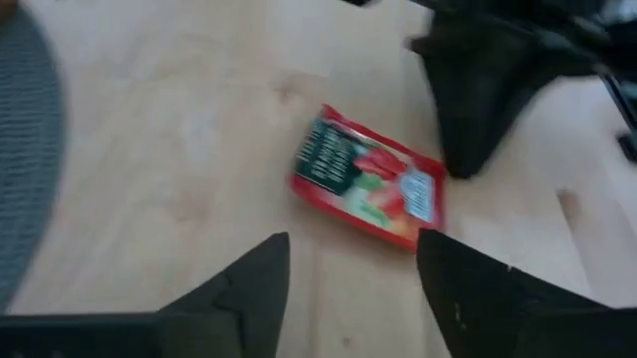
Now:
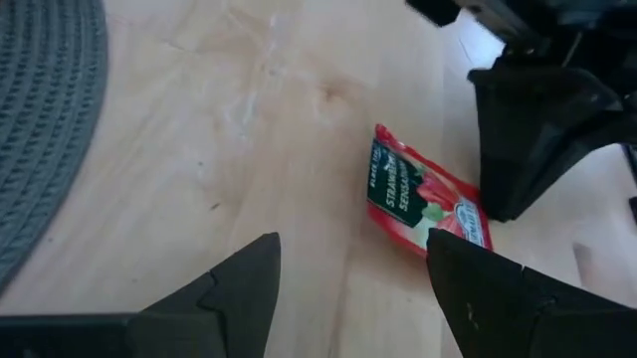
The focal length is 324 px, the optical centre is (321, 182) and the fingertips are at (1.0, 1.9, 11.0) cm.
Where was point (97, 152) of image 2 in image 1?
[66, 193]
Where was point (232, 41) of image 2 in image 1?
[183, 63]
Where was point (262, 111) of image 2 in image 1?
[219, 124]
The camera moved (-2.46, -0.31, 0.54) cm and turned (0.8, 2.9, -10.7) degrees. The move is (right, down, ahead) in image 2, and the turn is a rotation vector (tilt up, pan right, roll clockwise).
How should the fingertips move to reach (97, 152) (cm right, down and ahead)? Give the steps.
In image 1: (66, 193)
Lens distortion: small
Without the rotation = (66, 193) rotated by (-0.8, -2.9, 10.7) degrees = (41, 147)
Shift in x = 41 − 97 = -56 px
Pixels from centre = 41 − 321 = -280 px
Depth = (focal length × move right − pixels from centre × move ahead) ÷ shift = (324 × (-2.46) − (-280) × 0.54) ÷ (-56) = (-797.04 − (-151.2)) ÷ (-56) = -645.84 ÷ (-56) = 11.5 cm
Right of the camera ≈ -8.1 cm
Down from the camera ≈ -1.1 cm
From the fingertips = (right, down, depth) − fingertips = (-8.1, -1.1, 11.5) − (1.0, 1.9, 11.0) = (-9.1, -3.0, 0.5) cm
If I closed now, would that point be between the fingertips? no
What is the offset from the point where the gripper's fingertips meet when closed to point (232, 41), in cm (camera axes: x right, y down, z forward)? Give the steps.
In image 1: (183, 63)
Lens distortion: small
Without the rotation = (183, 63) rotated by (-0.8, -2.9, 10.7) degrees = (189, 40)
Shift in x = 189 − 232 = -43 px
Pixels from centre = 189 − 321 = -132 px
Depth = (focal length × move right − pixels from centre × move ahead) ÷ shift = (324 × (-2.46) − (-132) × 0.54) ÷ (-43) = (-797.04 − (-71.28)) ÷ (-43) = -725.76 ÷ (-43) = 16.9 cm
Right of the camera ≈ -4.7 cm
Down from the camera ≈ -7.5 cm
From the fingertips = (right, down, depth) − fingertips = (-4.7, -7.5, 16.9) − (1.0, 1.9, 11.0) = (-5.7, -9.4, 5.9) cm
If I closed now, would that point be between the fingertips? no
